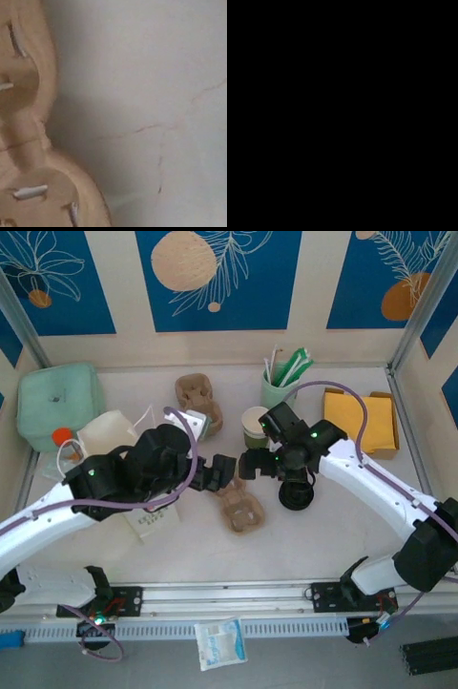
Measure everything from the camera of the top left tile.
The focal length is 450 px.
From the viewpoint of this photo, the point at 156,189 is 246 millimeters away.
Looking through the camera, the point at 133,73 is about 242 millimeters away.
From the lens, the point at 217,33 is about 234 millimeters away.
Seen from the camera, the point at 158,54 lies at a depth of 239 millimeters.
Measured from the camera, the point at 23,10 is 204 millimeters away.
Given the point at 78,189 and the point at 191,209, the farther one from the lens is the point at 191,209.
